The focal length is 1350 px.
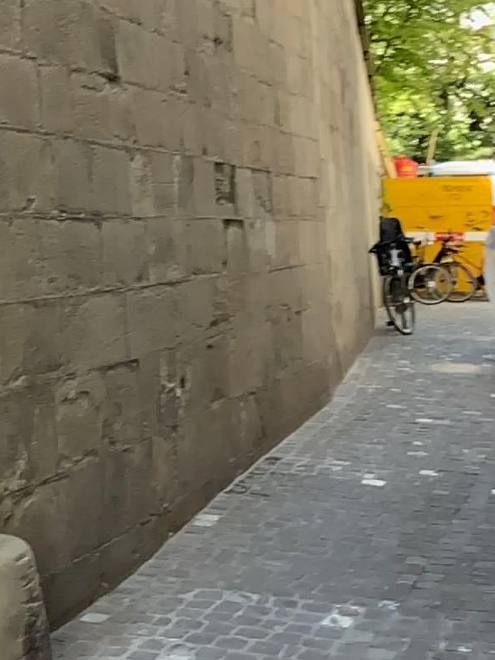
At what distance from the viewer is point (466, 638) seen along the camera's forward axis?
466 centimetres

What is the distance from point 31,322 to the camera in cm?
475

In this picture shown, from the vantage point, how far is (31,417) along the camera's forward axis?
475cm

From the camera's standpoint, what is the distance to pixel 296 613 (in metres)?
4.96
